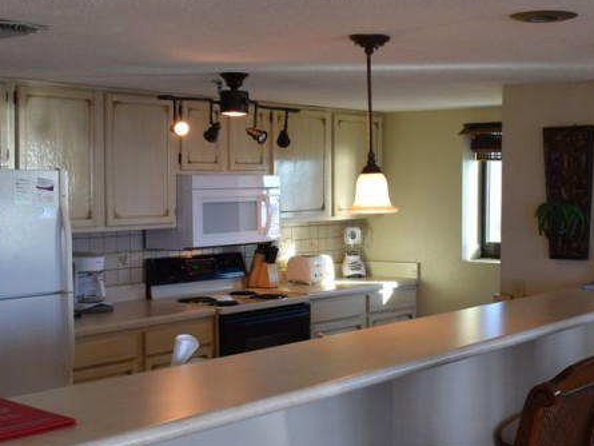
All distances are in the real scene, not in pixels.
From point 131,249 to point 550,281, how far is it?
2284mm

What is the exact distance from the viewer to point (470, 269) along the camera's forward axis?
19.9ft

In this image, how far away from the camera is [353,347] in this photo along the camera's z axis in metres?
2.50

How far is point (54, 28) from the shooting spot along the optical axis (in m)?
2.94

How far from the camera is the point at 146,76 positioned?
4227mm

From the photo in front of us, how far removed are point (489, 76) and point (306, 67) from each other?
0.86 meters

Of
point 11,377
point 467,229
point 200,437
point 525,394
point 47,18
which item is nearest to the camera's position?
point 200,437

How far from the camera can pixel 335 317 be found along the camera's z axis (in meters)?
5.58

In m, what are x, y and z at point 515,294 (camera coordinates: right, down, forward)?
(1.08, 0.35, 4.53)

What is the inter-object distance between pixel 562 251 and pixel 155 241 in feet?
7.35

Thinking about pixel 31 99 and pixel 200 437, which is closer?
pixel 200 437

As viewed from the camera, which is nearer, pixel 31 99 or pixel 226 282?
pixel 31 99

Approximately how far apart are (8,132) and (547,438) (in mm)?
3064

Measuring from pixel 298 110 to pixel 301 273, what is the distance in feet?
3.31

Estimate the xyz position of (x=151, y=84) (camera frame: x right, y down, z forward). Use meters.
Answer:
(-0.70, -0.67, 4.56)

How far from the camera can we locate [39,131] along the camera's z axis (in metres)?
4.46

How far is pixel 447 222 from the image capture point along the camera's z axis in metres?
6.18

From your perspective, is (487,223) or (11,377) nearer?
(11,377)

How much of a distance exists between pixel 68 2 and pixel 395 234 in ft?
13.9

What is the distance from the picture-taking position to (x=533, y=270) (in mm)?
4499

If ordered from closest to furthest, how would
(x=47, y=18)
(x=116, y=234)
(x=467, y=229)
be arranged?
(x=47, y=18) → (x=116, y=234) → (x=467, y=229)

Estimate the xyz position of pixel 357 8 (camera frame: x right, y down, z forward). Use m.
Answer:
(0.17, -0.59, 2.55)

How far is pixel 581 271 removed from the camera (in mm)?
4320
